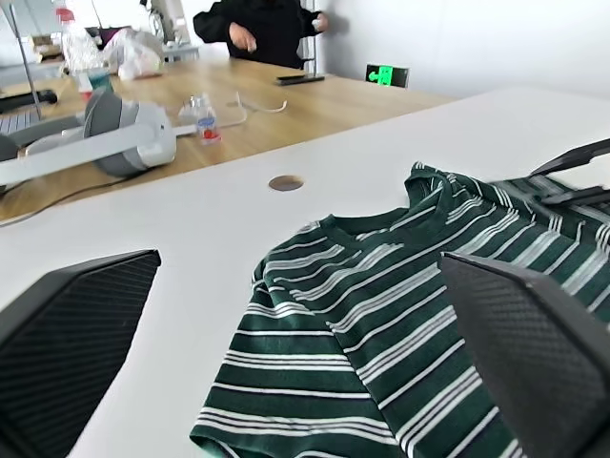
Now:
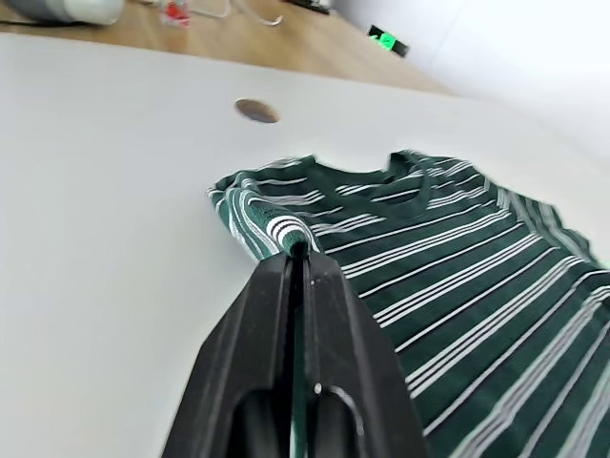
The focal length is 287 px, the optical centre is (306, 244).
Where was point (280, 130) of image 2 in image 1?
[307, 191]
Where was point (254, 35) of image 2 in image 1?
[270, 125]
